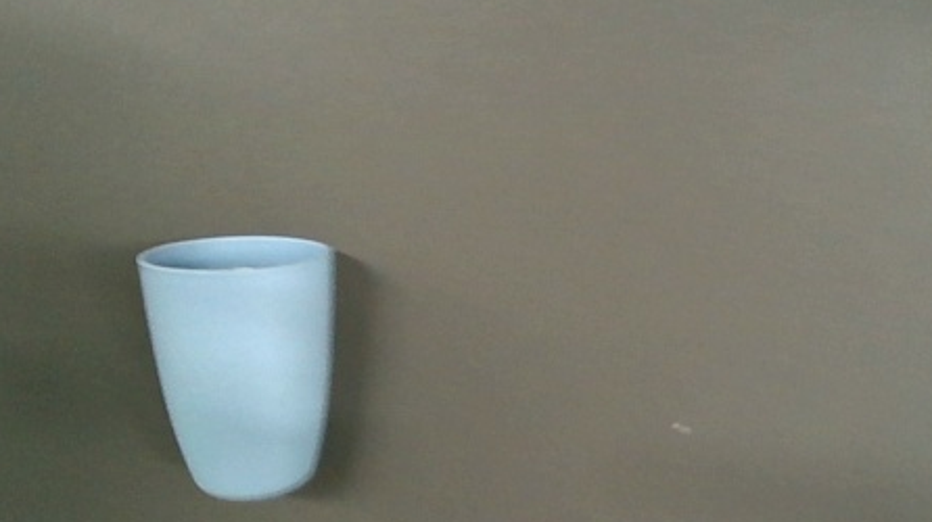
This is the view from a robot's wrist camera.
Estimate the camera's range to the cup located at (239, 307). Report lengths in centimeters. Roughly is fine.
35 centimeters.
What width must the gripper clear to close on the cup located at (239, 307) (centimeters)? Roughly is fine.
8 centimeters.
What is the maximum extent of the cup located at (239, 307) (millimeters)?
125 millimeters.
